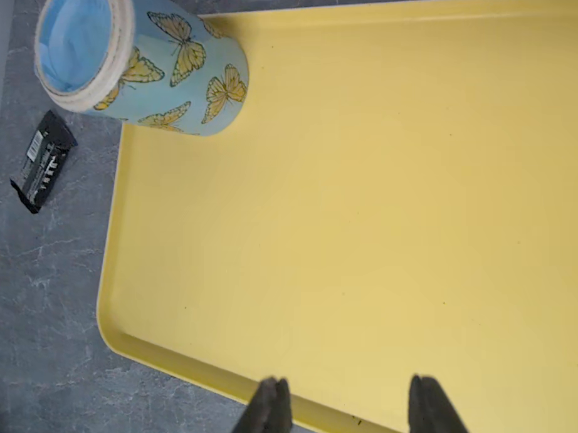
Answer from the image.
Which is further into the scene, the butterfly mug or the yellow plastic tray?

The yellow plastic tray.

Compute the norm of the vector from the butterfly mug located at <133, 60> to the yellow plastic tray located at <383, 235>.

~184 mm.

